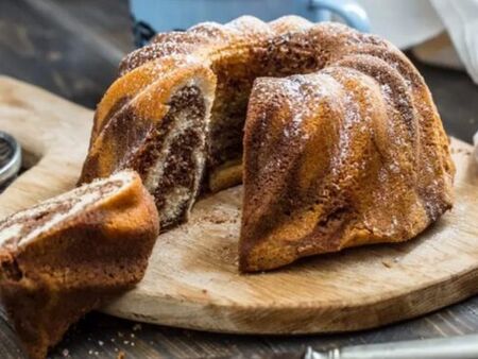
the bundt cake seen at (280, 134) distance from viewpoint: 916 mm
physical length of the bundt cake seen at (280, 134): 215 mm
